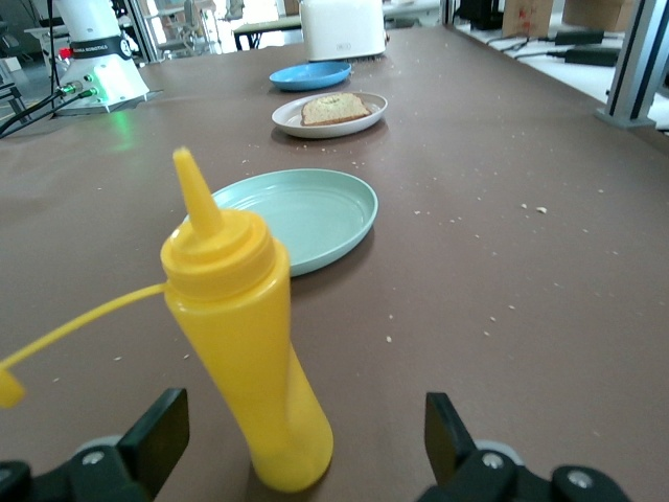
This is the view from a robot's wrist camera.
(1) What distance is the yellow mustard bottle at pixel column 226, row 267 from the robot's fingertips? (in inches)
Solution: 2.8 in
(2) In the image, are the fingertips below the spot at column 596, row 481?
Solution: no
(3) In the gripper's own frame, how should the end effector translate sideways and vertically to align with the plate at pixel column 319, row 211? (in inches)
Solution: 0.2 in left; 2.8 in up
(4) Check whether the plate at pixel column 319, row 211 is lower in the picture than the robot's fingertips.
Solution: no
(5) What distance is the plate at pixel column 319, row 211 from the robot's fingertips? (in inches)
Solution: 11.6 in
